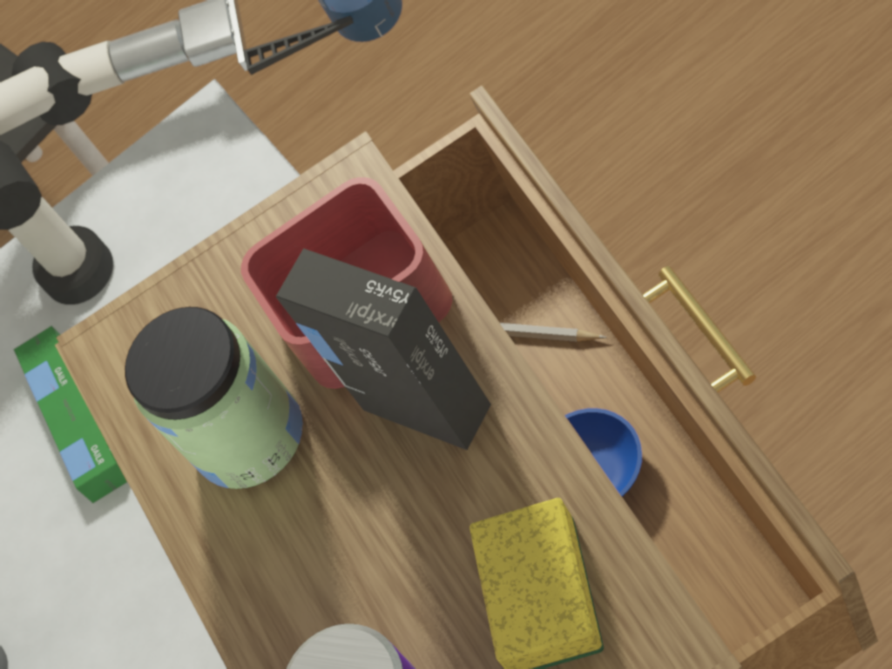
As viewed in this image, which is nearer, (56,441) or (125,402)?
(125,402)

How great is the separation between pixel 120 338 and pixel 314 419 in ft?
0.568

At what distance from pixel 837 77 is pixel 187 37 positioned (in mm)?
1169

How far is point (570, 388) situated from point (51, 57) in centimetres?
78.8

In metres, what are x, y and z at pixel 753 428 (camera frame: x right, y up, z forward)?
(0.400, -0.122, 2.642)

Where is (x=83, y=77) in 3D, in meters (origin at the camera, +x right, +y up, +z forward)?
(-0.361, 0.256, 2.018)

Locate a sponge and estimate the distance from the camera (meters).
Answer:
(536, 587), 1.238 meters

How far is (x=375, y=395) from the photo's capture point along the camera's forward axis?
1323mm

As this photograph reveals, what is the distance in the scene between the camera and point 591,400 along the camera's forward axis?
1.484 metres

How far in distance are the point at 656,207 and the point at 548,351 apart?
4.448ft

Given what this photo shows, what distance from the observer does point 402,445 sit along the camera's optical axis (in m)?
1.350

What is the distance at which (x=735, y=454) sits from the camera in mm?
1316

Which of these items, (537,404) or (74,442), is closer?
(537,404)

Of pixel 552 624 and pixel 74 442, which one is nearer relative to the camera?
pixel 552 624

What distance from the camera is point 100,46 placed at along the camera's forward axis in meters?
2.020

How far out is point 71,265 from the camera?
2.013 m

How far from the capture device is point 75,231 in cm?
204.4

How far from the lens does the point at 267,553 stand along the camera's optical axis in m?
1.342
